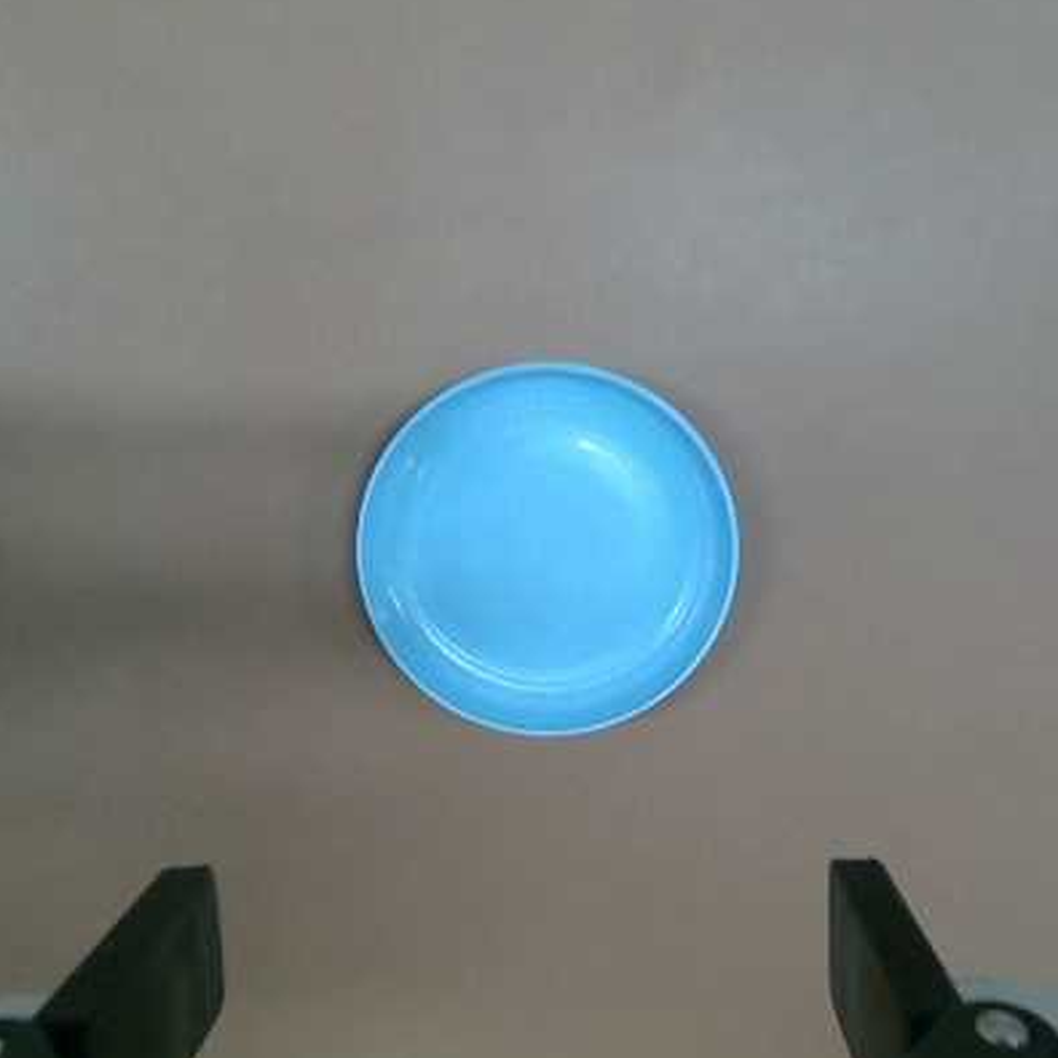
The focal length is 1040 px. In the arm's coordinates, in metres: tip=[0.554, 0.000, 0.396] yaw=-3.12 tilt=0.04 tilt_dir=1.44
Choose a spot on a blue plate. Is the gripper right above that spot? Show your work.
Blue plate: pixel (550, 523)
Going straight down, the gripper lands at: (572, 495)
Gap right in the image ≈ -0.012 m
Gap up in the image ≈ -0.016 m
Image right, in the arm's axes = (cos(yaw), sin(yaw)) = (cos(-3.12), sin(-3.12)) = (-1.000, -0.022)
Image up, in the arm's axes = (-sin(yaw), cos(yaw)) = (0.022, -1.000)
Move = gap right * image right + gap up * image up = -0.012 * (-1.000, -0.022) + (-0.016) * (0.022, -1.000) = (0.012, 0.016) m
Goal = tip + move = (0.554, 0.000) + (0.012, 0.016) = (0.566, 0.016) m
Length of the move = sqrt(0.012^2 + 0.016^2) = 0.02000 m
Lined up (within 0.02 m)? 0.02000 >= 0.02, so no
